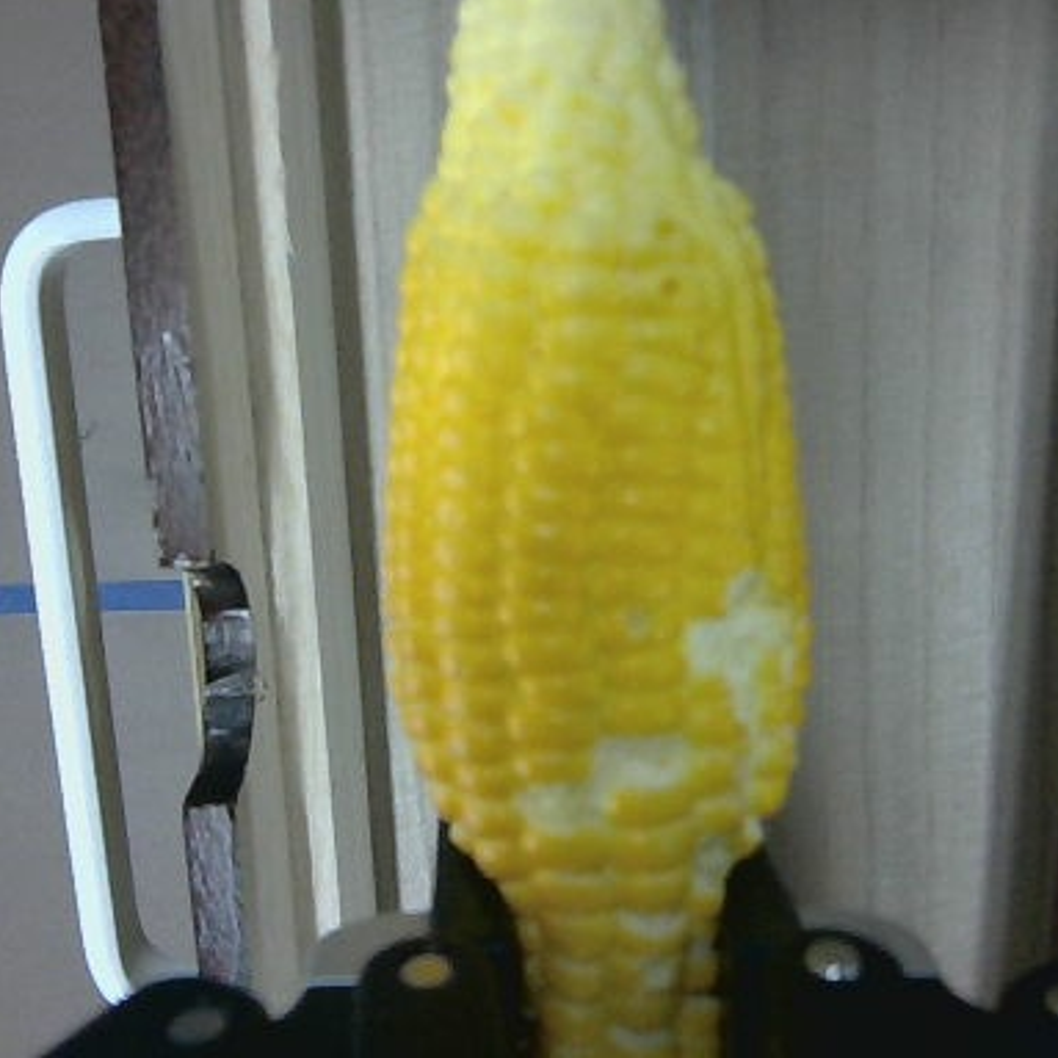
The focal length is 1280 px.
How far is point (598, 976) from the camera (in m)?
0.113
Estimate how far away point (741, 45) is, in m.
0.231
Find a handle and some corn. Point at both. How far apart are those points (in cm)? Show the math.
Handle: at (37, 283), depth ~ 37.9 cm
Corn: at (598, 587), depth ~ 11.3 cm
Offset across the image ~ 15.2 cm
Depth offset = 37.9 - 11.3 = 26.6 cm
Distance = sqrt(offset across the image**2 + depth offset**2) = sqrt(15.2**2 + 26.6**2) = 30.6 cm
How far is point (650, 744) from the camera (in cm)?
11.4
